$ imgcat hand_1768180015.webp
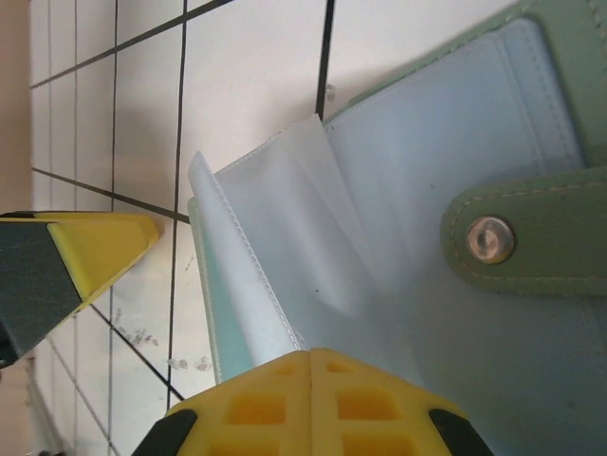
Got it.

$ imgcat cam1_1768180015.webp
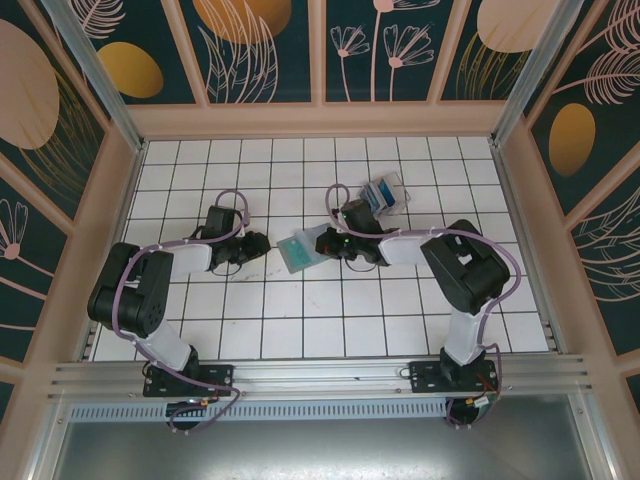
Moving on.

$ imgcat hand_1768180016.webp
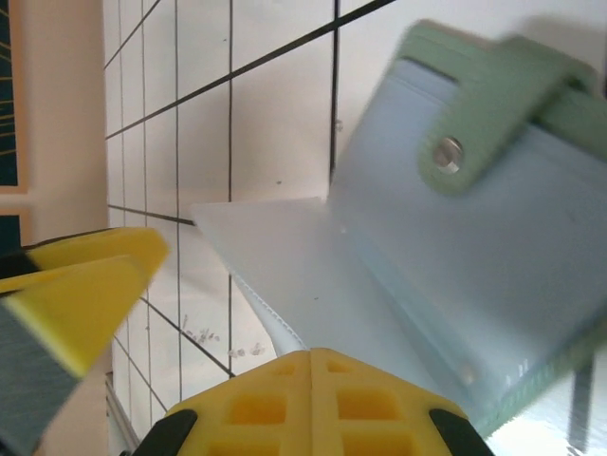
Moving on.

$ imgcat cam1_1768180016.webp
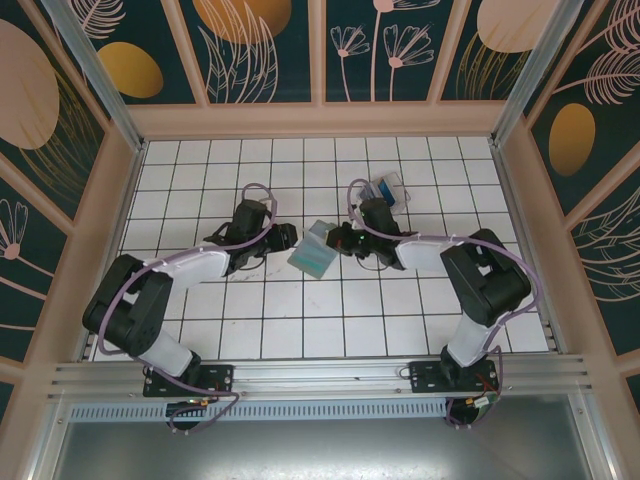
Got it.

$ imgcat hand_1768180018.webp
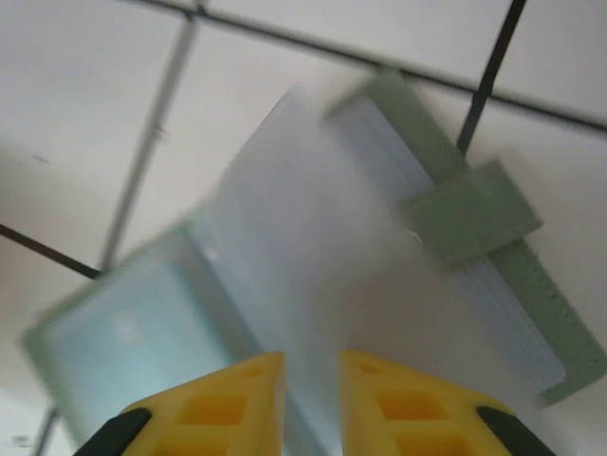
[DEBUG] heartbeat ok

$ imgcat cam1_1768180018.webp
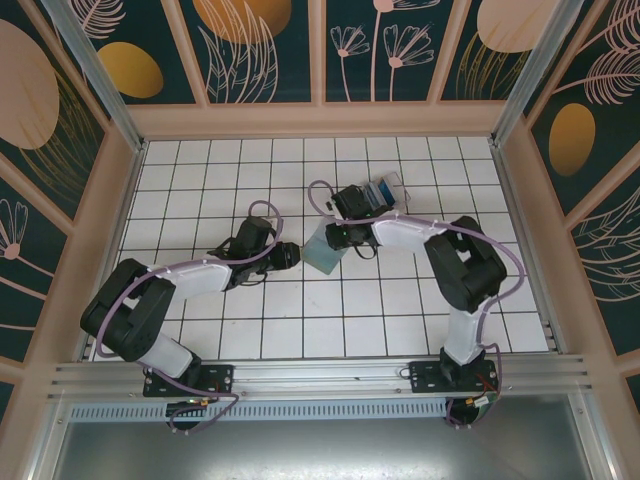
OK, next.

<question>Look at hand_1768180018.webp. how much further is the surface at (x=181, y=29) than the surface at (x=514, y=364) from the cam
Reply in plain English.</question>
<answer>About 2.6 centimeters further away.</answer>
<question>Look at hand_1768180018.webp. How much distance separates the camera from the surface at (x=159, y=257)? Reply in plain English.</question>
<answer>The depth is 13.2 centimeters.</answer>
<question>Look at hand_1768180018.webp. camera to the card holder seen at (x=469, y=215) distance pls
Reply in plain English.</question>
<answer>11.0 centimeters, roughly.</answer>
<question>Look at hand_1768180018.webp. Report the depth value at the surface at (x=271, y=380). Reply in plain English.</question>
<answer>Somewhere near 7.4 centimeters.</answer>
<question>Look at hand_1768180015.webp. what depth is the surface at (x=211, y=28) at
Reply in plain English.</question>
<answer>I'd say 16.9 centimeters.</answer>
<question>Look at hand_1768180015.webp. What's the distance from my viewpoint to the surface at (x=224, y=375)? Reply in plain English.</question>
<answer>That's 16.2 centimeters.</answer>
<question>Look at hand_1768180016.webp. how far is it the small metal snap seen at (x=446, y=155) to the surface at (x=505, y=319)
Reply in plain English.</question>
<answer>5.4 centimeters</answer>
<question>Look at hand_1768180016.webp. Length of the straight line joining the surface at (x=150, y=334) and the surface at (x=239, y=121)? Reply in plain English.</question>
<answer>Estimated: 29.5 centimeters.</answer>
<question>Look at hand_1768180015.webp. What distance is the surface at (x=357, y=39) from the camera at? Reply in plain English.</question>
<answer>Its depth is about 11.3 centimeters.</answer>
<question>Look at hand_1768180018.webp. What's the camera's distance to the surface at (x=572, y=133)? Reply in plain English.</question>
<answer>About 10.6 centimeters from the camera.</answer>
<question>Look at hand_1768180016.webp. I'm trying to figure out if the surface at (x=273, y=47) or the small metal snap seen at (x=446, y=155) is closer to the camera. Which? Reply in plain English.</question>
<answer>The small metal snap seen at (x=446, y=155) is closer.</answer>
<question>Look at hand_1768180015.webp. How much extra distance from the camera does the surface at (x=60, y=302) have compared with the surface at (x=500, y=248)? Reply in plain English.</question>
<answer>by 7.5 centimeters</answer>
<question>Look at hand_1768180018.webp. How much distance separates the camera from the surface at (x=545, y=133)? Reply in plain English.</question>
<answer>Roughly 10.7 centimeters from the viewpoint.</answer>
